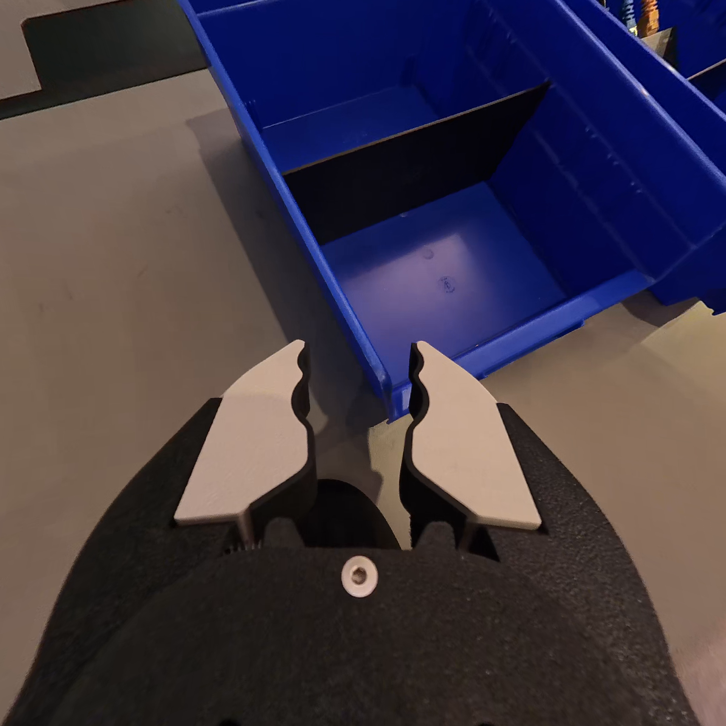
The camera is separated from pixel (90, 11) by 11.8 in.
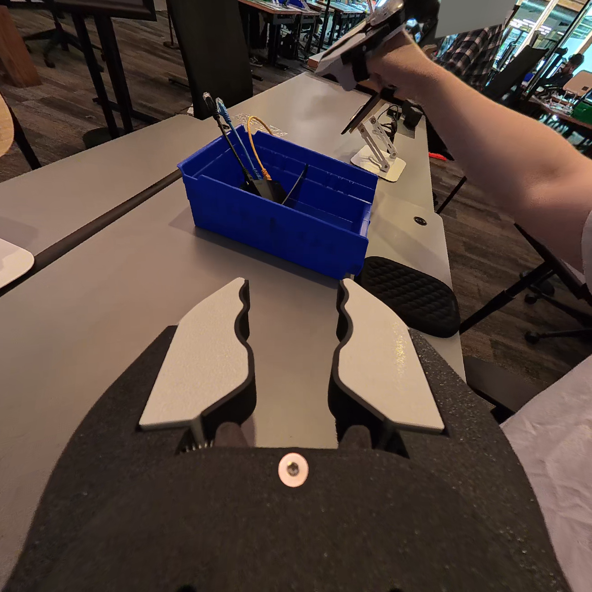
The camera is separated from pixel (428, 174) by 36.2 in.
